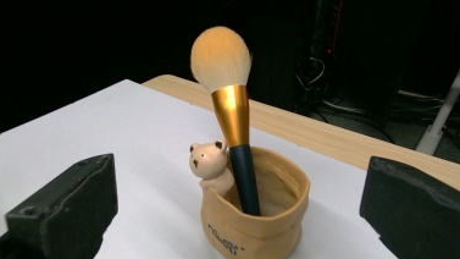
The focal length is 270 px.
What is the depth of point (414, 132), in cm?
138.8
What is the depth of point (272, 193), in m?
0.230
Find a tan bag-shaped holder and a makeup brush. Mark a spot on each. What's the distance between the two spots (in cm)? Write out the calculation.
Tan bag-shaped holder: pixel (256, 241), depth ≈ 17.7 cm
Makeup brush: pixel (220, 54), depth ≈ 20.3 cm
Gap across the image ≈ 13.5 cm
Depth gap = 20.3 - 17.7 = 2.6 cm
Distance = √(gap across the image² + depth gap²) = √(13.5² + 2.6²) = 13.7 cm
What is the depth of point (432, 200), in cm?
6.4
